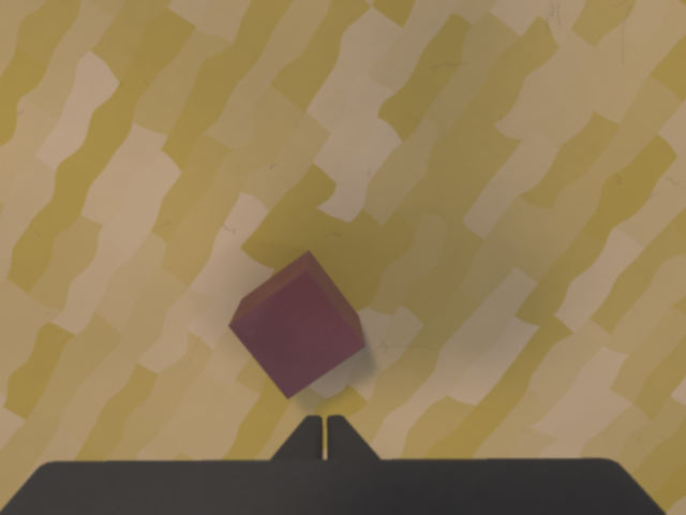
The distance between the camera and the surface at 483,321 comes out to 9.1 inches.
In camera coordinates, the cube at 298,325 has a depth of 7.5 inches.
The camera sees the surface at 601,422 at a depth of 9.5 inches.
Of the pair the surface at 632,369 and the surface at 371,12, the one farther out is the surface at 632,369.
Measured in 3D, the distance from the surface at 483,321 to the cube at 298,325 is 3.3 inches.
In this image, the depth of the surface at 570,329 is roughly 9.2 inches.
The camera sees the surface at 573,428 at a depth of 9.5 inches.
